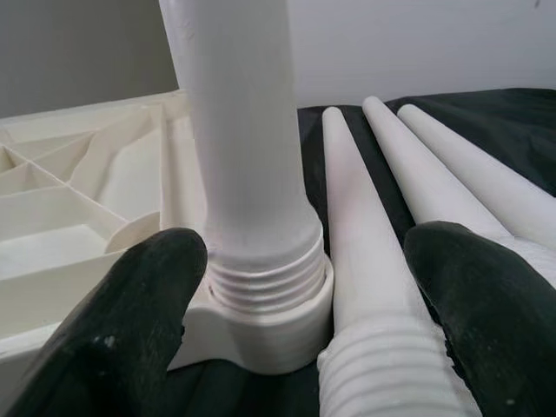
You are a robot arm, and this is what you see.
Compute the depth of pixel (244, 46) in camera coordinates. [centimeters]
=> roughly 8.4 cm
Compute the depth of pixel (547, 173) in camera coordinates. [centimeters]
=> roughly 22.8 cm
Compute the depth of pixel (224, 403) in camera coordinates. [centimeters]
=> roughly 11.7 cm
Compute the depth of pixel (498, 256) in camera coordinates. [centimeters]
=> roughly 7.1 cm
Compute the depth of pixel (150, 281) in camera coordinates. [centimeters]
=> roughly 6.9 cm
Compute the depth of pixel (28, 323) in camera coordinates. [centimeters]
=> roughly 13.0 cm
